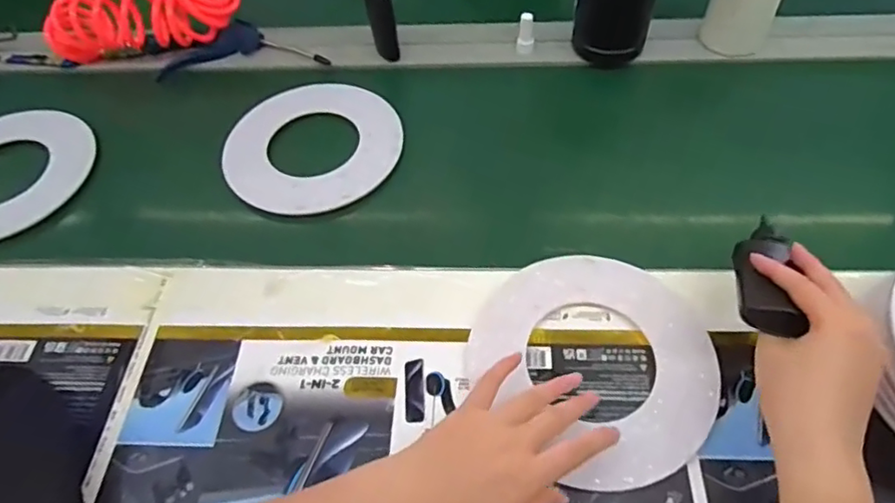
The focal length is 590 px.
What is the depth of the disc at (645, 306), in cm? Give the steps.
Opposite edges: (465, 373), (721, 373)
True size ≈ 20.8 cm
Size in pixels = 721 - 465 = 256 px
Depth = focal length · true size / size in pixels = 590 · 20.8 / 256 = 47.9 cm
